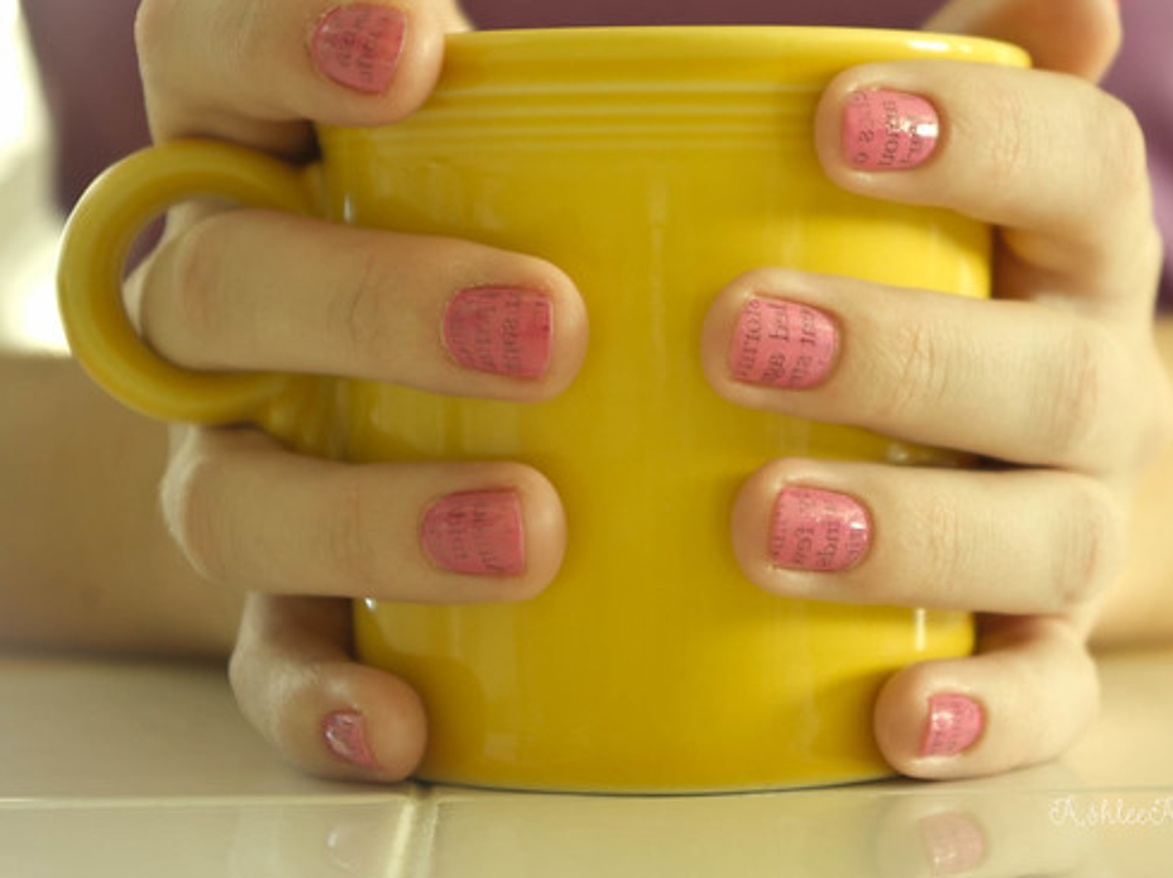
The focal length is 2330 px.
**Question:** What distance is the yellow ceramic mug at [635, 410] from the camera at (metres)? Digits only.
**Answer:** 0.282

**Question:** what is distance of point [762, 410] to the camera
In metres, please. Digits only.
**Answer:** 0.283

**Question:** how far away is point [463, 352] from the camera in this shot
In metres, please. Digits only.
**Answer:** 0.282

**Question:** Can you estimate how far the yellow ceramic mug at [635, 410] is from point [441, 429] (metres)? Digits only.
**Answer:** 0.027

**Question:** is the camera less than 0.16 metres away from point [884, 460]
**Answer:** No

